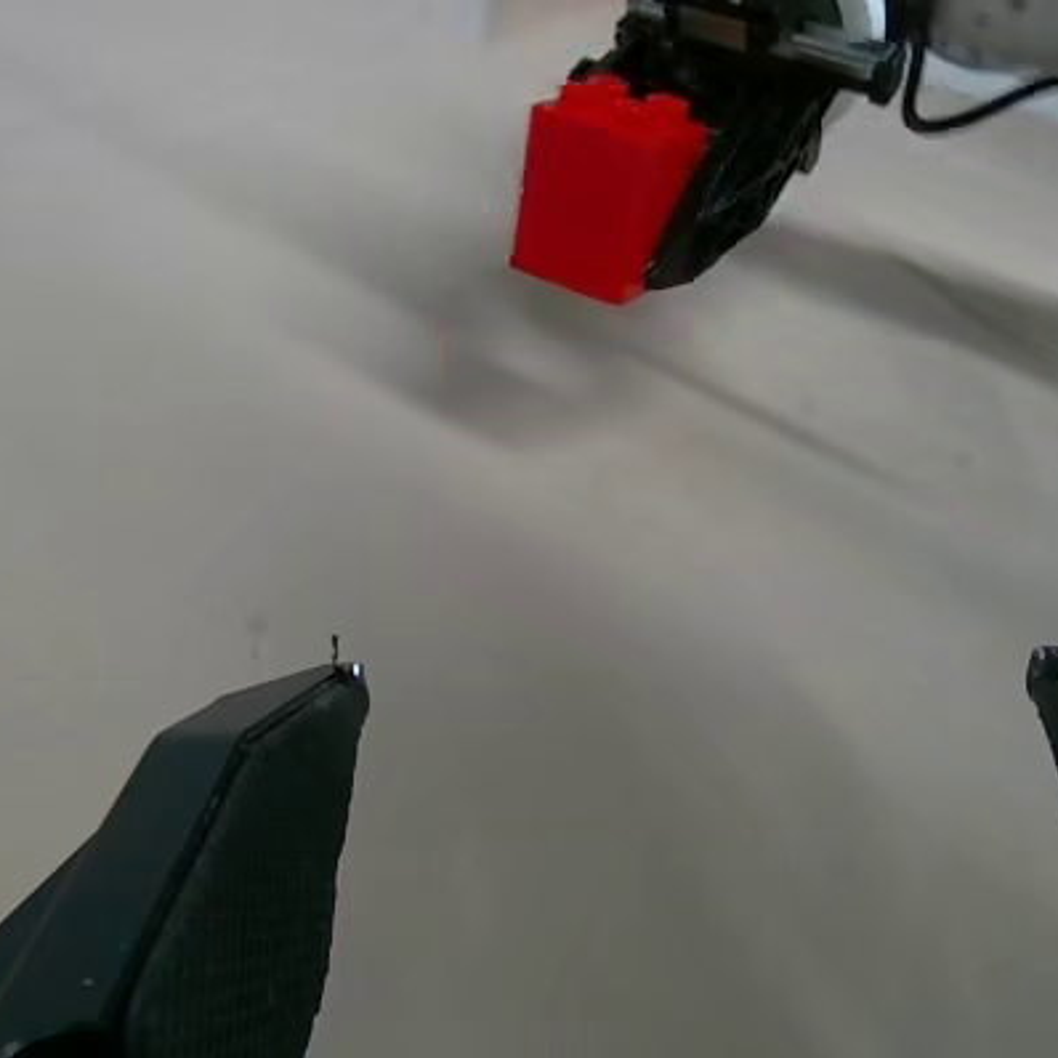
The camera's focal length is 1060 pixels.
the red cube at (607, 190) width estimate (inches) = 1.5
